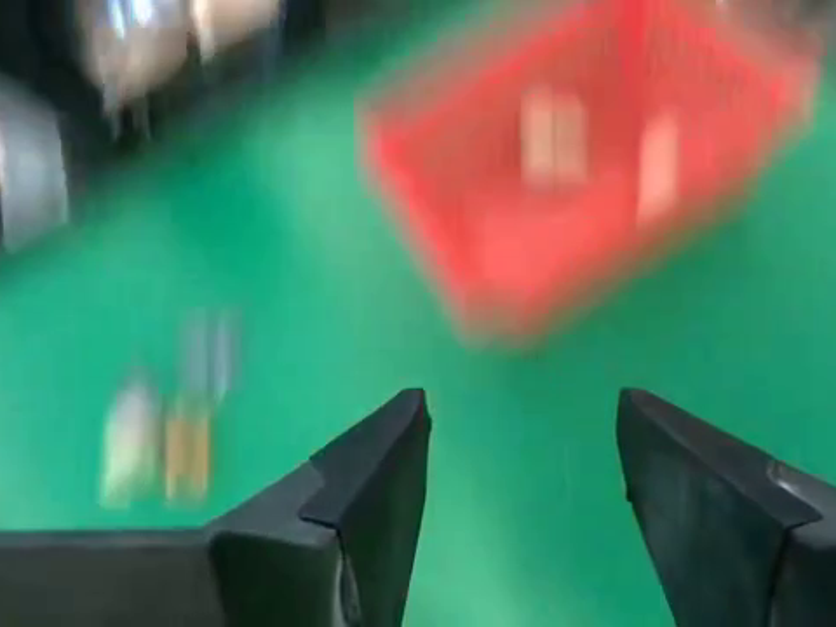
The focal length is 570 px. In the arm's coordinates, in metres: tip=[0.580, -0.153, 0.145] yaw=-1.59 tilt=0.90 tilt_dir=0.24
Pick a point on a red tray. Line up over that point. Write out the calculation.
Red tray: pixel (587, 155)
Going straight down, the gripper lands at: (596, 517)
Offset right in the picture ≈ 0.015 m
Offset up in the picture ≈ 0.158 m
Picture right, in the arm's axes = (cos(yaw), sin(yaw)) = (cos(-1.59), sin(-1.59)) = (-0.019, -1.000)
Picture up, in the arm's axes = (-sin(yaw), cos(yaw)) = (1.000, -0.019)
Move = offset right × picture right + offset up × picture up = 0.015 × (-0.019, -1.000) + 0.158 × (1.000, -0.019) = (0.158, -0.018) m
Target = tip + move = (0.580, -0.153) + (0.158, -0.018) = (0.738, -0.171) m
Length of the move = √(0.158² + (-0.018)²) = 0.159 m
Already lined up (within 0.02 m)? 0.159 ≥ 0.02, so no
